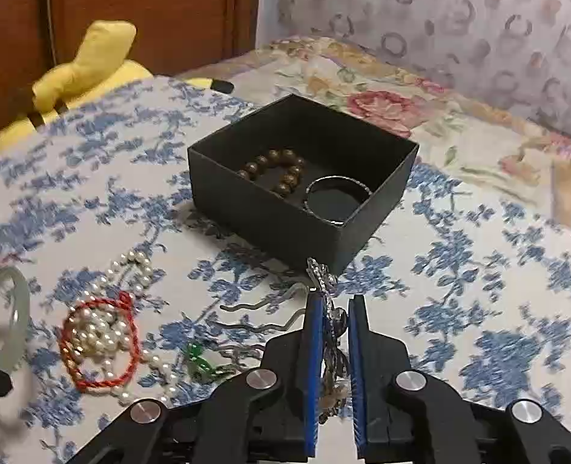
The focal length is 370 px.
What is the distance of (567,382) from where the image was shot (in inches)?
7.36

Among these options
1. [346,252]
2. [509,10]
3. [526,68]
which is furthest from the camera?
[526,68]

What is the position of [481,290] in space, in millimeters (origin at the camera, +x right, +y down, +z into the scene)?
(144, 45, 248)

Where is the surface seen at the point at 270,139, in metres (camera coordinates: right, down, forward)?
(-0.014, -0.084, 0.332)

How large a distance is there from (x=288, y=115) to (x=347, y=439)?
26.9 centimetres

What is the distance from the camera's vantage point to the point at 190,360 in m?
0.20

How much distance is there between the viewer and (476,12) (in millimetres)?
1506

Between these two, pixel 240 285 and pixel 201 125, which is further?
pixel 201 125

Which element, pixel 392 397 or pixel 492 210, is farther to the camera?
pixel 492 210

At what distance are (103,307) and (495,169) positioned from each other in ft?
3.24

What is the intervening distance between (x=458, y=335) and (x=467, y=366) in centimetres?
2.3

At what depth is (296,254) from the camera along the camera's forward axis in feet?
0.80

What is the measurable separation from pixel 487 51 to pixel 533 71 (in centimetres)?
27.8

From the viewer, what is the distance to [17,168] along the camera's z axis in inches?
12.89

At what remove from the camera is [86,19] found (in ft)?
2.45

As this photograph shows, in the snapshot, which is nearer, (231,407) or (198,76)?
(231,407)

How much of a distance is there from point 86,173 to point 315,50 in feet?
3.87

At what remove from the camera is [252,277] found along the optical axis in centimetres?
25.1

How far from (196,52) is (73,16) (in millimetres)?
534

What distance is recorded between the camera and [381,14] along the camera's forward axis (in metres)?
1.78

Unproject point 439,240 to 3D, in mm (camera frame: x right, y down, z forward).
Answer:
(124, 8, 284)

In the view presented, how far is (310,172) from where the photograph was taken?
334 mm

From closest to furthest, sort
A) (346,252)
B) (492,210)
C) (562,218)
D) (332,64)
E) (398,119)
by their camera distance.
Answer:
(346,252) < (492,210) < (562,218) < (398,119) < (332,64)
